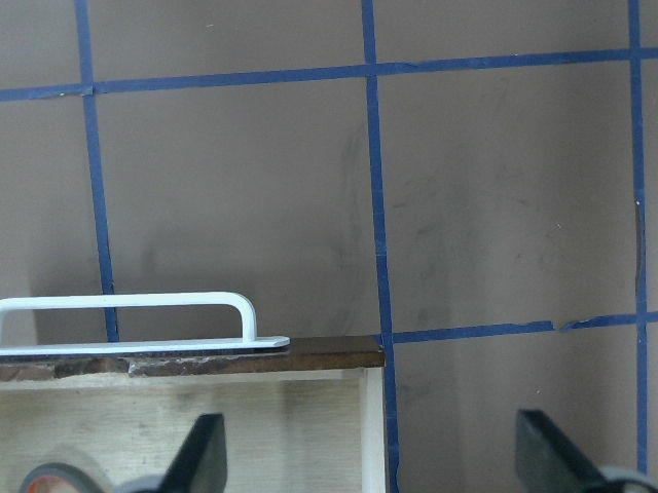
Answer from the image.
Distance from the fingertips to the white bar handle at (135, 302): 32.4 centimeters.
